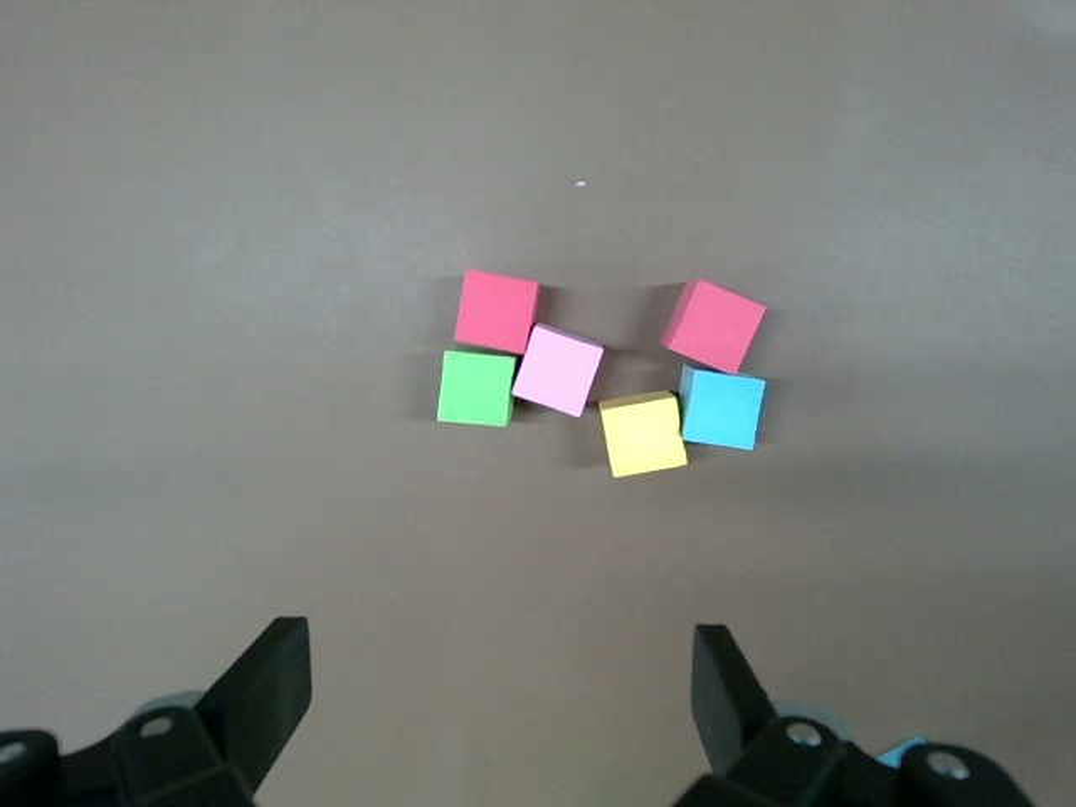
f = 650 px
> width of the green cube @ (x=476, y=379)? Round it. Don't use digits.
Two inches.
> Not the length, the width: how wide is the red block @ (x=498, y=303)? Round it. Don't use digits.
Two inches.
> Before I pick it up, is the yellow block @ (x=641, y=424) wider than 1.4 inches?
Yes.
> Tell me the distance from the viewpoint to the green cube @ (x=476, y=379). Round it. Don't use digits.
Twenty-one inches.
